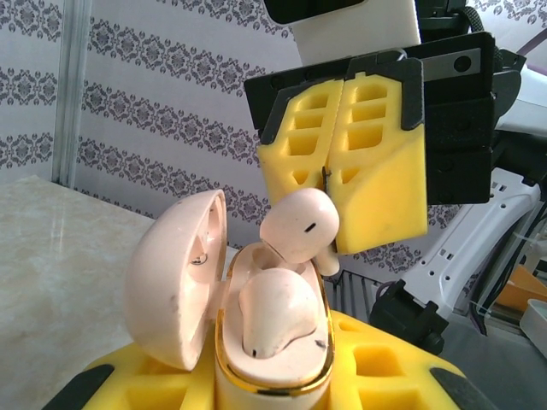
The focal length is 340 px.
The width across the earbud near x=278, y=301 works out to 1.4 centimetres.
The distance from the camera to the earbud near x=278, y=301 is 6.0 centimetres.
